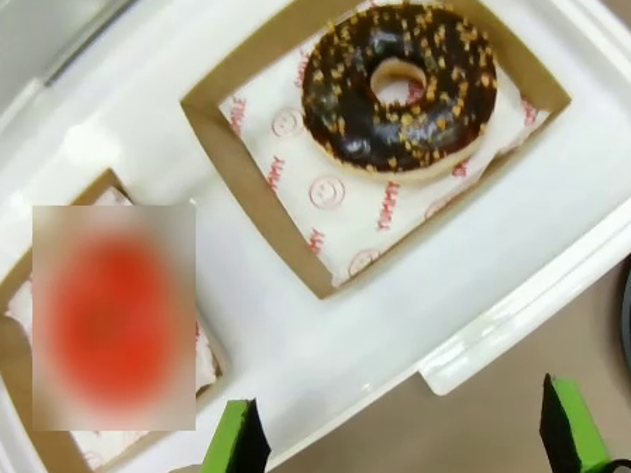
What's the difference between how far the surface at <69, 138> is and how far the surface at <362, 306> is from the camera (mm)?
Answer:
78
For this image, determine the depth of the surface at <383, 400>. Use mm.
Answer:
237
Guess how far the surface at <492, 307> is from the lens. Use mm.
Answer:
208
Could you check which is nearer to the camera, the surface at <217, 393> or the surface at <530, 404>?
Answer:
surface at <530, 404>
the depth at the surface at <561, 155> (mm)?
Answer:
222
